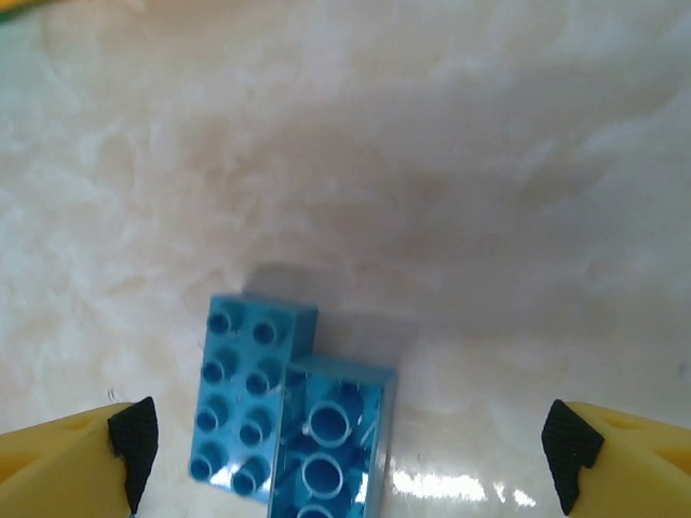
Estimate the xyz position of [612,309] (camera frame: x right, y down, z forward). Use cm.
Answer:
(7.8, 1.3, 12.3)

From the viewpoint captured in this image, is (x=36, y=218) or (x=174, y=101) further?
(x=36, y=218)

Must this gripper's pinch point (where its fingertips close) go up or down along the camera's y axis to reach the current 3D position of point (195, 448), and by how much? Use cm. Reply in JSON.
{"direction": "down", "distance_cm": 2.7}

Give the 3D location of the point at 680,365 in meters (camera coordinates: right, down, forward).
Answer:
(0.094, 0.029, 0.118)

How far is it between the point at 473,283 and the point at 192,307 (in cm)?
10.6

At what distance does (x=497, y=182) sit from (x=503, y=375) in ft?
0.197

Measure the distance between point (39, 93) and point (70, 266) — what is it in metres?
0.081

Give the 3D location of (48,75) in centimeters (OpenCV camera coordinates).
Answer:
(-13.4, -8.5, 18.9)

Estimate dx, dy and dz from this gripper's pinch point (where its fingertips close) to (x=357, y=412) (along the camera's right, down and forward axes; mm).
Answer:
(3, 10, 34)

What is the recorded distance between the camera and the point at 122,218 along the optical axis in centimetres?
17.6

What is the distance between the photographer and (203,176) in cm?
16.5

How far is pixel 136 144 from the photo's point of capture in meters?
0.174

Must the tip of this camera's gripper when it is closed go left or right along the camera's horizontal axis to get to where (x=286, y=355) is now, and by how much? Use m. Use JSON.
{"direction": "left", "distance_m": 0.019}

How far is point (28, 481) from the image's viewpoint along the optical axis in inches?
2.38

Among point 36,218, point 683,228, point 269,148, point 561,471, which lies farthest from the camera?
point 36,218

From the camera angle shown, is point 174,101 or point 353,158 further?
point 174,101

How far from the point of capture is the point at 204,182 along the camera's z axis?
0.165 metres

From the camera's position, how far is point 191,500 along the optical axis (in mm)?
165

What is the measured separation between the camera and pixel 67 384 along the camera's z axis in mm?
185

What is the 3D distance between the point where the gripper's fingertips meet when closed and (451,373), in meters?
0.055

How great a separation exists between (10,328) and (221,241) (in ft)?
0.394

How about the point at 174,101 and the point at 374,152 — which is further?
the point at 174,101

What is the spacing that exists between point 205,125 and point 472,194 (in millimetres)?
104

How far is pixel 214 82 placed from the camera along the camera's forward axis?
16.3 centimetres

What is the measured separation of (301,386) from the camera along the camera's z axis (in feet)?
0.439

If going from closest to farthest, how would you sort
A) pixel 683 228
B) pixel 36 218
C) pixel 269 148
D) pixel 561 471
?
pixel 561 471 → pixel 683 228 → pixel 269 148 → pixel 36 218

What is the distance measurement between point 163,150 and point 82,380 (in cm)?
10.5
